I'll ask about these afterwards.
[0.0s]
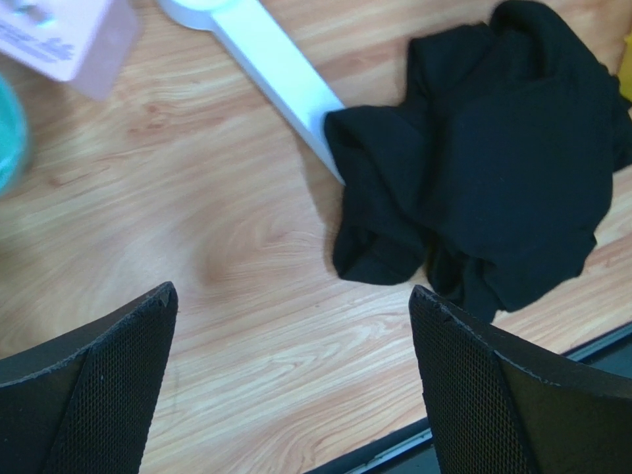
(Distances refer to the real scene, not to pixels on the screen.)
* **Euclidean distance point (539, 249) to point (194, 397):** 250 mm.
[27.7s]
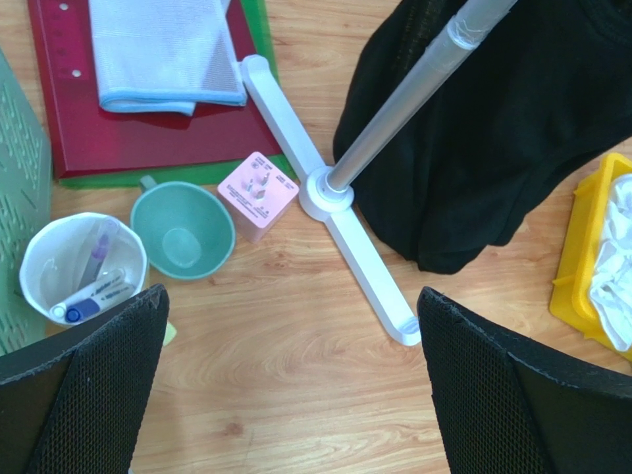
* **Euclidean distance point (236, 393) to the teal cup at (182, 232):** 168 mm.
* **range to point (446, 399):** 121 mm.
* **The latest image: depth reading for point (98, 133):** 424 mm.
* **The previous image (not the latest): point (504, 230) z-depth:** 263 mm.
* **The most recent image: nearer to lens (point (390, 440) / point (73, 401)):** Point (73, 401).
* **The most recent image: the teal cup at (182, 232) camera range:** 429 mm.
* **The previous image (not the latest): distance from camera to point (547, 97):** 266 mm.
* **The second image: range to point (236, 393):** 402 mm.
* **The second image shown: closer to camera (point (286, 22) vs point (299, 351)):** Point (299, 351).
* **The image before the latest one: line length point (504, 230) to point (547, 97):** 86 mm.
